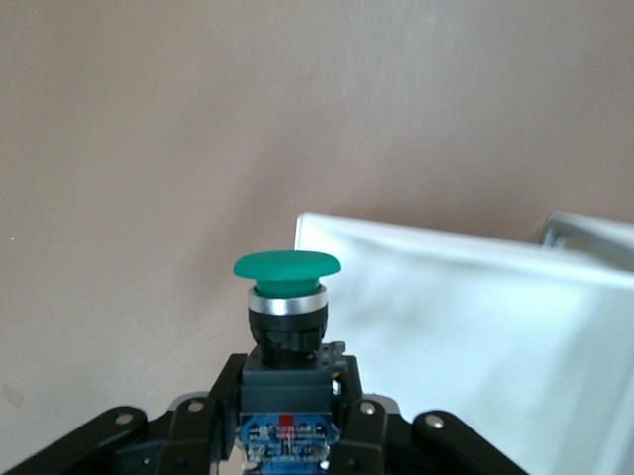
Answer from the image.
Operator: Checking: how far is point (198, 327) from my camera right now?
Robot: 407 millimetres
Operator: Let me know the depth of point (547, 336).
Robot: 300 millimetres
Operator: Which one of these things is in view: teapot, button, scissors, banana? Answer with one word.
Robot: Button
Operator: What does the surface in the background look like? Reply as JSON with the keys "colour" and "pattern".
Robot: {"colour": "beige-brown", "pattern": "plain"}
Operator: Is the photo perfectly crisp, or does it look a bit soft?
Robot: The photo looks a bit soft, with little fine detail in the background.
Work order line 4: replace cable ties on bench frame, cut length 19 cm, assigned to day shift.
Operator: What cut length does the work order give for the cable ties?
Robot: The work order gives a cut length of 19 cm.
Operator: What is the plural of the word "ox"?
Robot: Oxen
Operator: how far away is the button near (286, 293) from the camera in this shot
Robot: 142 millimetres
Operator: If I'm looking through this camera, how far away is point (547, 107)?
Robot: 304 millimetres
